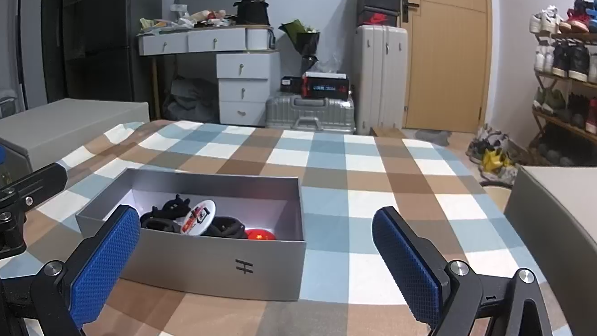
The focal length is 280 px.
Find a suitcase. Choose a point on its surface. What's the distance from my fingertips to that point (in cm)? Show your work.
Where the fingertips would meet: at (260, 203), depth: about 12.9 cm
Suitcase: at (286, 112), depth: about 144.7 cm
Forward = object depth - fingertip depth = 144.7 - 12.9 = 131.8 cm
Right of the fingertips: about 14.9 cm
Down from the fingertips: about -11.4 cm
Distance = sqrt(forward^2 + right^2 + down^2) = sqrt(131.8^2 + 14.9^2 + (-11.4)^2) = 133.1 cm
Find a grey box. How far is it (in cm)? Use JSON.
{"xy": [213, 266], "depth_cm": 17.7}
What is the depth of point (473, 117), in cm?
178.9
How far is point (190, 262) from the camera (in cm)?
17.8
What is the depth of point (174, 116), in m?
1.96
